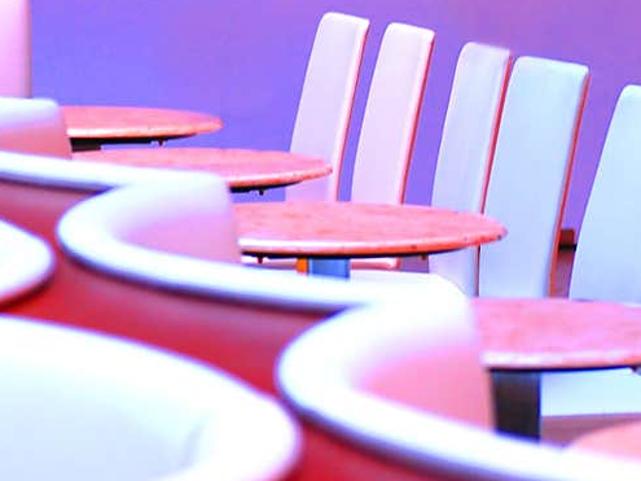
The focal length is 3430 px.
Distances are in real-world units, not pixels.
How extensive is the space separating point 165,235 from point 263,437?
3.61 feet

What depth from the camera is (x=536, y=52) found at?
14.0 meters

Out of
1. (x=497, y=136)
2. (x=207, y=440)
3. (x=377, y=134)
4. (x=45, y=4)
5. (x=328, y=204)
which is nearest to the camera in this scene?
(x=207, y=440)

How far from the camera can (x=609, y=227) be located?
22.8 feet

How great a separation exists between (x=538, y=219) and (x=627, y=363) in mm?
3395

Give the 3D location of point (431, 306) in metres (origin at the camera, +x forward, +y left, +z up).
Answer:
(1.78, -0.06, -0.03)

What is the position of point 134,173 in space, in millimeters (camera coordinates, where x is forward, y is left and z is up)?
(2767, 151, 54)

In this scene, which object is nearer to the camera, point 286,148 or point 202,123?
point 202,123

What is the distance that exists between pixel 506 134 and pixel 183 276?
6053mm

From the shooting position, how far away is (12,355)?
151 centimetres

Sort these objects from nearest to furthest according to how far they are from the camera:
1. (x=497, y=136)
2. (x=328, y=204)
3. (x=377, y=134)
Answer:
(x=328, y=204) < (x=497, y=136) < (x=377, y=134)

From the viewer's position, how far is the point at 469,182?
28.1ft

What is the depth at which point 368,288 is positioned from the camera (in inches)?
75.0

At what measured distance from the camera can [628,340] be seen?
4480 mm

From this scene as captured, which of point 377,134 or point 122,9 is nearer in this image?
point 377,134

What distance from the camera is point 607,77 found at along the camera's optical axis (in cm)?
1414

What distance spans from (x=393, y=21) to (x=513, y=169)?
6246 mm

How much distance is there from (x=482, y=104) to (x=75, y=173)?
5799 mm

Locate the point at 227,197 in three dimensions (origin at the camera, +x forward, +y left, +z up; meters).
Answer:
(2.69, 0.07, 0.03)

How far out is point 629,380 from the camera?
6228mm

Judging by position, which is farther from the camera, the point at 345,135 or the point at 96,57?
the point at 96,57

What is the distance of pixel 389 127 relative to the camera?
381 inches

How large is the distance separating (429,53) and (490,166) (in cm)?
85
